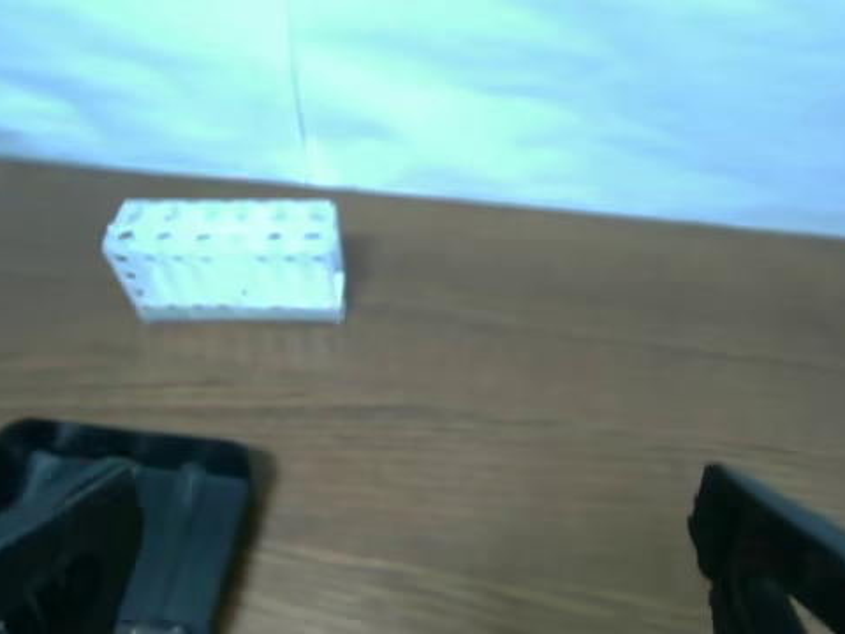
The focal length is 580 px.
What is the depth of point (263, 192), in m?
0.625
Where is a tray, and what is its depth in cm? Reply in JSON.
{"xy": [4, 476], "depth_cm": 39.4}
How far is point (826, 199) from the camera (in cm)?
55.7
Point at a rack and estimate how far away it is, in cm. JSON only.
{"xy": [227, 259], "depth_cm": 45.5}
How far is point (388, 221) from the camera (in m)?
0.599
